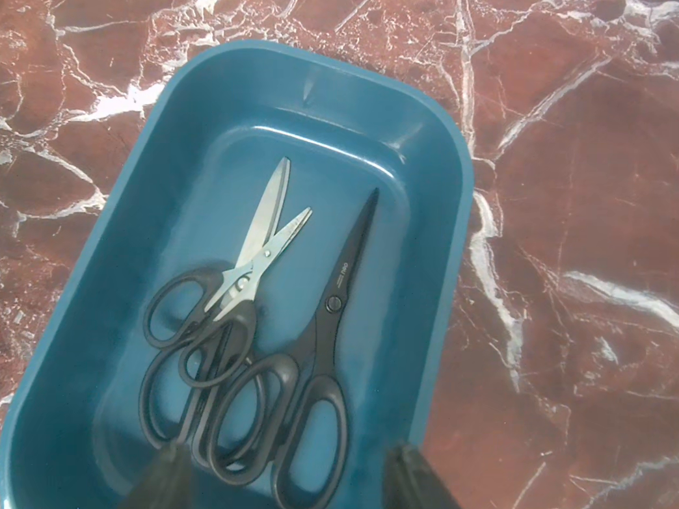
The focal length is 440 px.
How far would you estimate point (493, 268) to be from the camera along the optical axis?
0.285 m

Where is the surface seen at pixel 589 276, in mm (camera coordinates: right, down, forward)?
(150, 11, 292)

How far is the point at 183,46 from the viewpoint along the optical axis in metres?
0.296

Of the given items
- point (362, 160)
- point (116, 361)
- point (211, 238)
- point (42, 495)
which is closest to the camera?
point (42, 495)

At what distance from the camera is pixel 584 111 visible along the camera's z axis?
320mm

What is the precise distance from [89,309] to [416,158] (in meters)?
0.192

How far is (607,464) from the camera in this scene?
0.268m

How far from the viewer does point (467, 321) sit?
27.5cm

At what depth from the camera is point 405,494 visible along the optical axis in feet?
0.281

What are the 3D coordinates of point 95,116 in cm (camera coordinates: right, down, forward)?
(-16.8, -8.8, 27.5)

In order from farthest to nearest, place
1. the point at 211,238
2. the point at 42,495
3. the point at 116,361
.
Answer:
the point at 211,238, the point at 116,361, the point at 42,495

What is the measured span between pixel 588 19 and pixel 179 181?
1.048 feet

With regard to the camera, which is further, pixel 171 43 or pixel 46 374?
pixel 171 43

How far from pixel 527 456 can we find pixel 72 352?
9.55 inches

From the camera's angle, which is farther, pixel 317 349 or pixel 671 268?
pixel 671 268

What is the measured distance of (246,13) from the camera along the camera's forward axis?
12.13 inches

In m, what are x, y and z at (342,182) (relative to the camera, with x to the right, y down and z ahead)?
(0.000, -0.043, 0.281)

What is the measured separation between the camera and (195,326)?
0.236 metres

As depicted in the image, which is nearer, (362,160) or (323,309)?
(323,309)

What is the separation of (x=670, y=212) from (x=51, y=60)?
42.9 cm

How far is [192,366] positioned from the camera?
0.240m

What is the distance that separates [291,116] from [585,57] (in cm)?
22.2

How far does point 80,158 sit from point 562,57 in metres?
0.345
